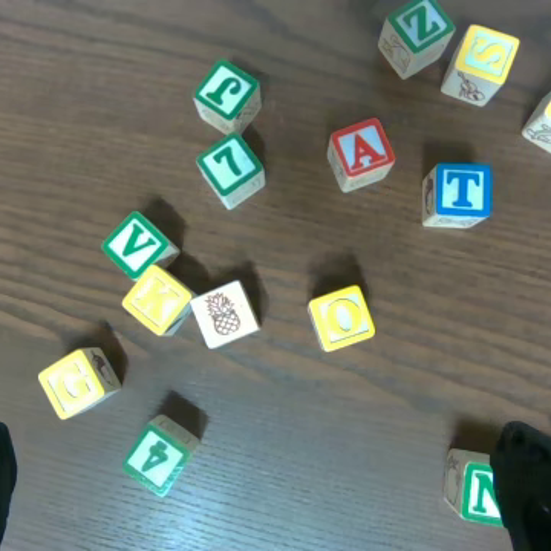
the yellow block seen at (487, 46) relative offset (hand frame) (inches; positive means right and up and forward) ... [+5.5, +2.6, +9.7]
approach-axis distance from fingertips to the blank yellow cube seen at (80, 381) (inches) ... 6.1
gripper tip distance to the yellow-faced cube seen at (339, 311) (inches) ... 7.4
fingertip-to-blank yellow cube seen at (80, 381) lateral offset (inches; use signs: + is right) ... -3.7
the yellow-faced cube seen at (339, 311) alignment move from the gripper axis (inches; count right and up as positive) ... [+2.0, -2.6]
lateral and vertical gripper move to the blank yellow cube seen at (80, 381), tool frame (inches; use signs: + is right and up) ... [-3.7, -4.1]
